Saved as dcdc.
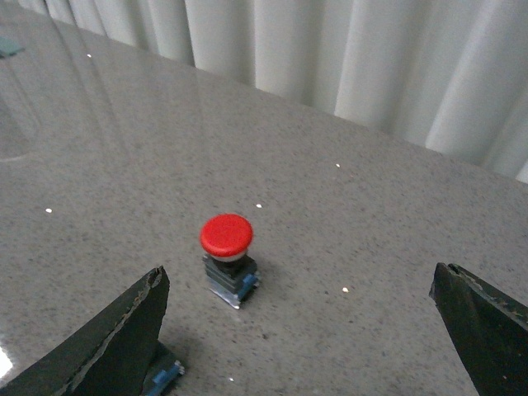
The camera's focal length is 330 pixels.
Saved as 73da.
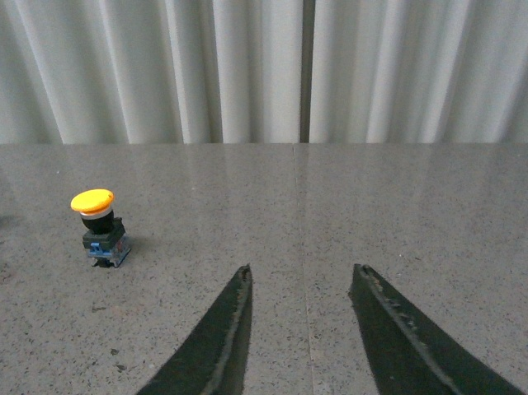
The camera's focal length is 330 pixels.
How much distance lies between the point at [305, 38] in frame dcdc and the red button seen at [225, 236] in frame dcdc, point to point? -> 0.381 m
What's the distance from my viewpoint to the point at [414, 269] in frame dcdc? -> 0.302 m
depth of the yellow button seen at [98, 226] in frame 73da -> 0.325 m
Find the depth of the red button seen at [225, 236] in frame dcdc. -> 0.227 m
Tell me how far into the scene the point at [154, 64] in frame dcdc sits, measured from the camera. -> 0.641 m
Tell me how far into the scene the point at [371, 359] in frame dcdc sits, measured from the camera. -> 0.244 m
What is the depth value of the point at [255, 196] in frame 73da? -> 0.475 m
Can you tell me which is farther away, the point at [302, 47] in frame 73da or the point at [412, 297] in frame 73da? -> the point at [302, 47] in frame 73da
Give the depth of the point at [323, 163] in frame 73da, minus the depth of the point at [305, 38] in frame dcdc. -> 0.086 m
